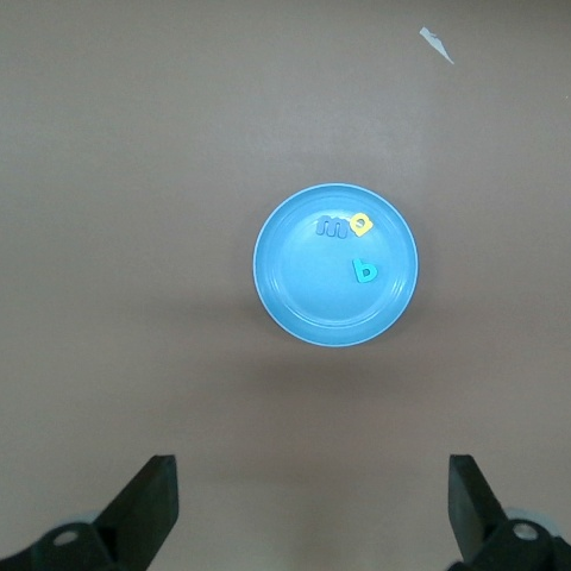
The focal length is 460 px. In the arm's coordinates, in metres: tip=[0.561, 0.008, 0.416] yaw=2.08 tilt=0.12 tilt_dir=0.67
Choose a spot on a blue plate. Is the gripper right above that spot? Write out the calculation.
Blue plate: at (336, 250)
Going straight down, the gripper lands at: (329, 274)
Gap right in the picture ≈ 0.009 m
Gap up in the picture ≈ 0.029 m
Picture right, in the arm's axes = (cos(yaw), sin(yaw)) = (cos(2.08), sin(2.08)) = (-0.487, 0.873)
Picture up, in the arm's axes = (-sin(yaw), cos(yaw)) = (-0.873, -0.487)
Move = gap right × picture right + gap up × picture up = 0.009 × (-0.487, 0.873) + 0.029 × (-0.873, -0.487) = (-0.030, -0.006) m
New position = tip + move = (0.561, 0.008) + (-0.030, -0.006) = (0.531, 0.002) m
Distance to move = √((-0.030)² + (-0.006)²) = 0.031 m
Lined up (within 0.02 m)? 0.031 ≥ 0.02, so no
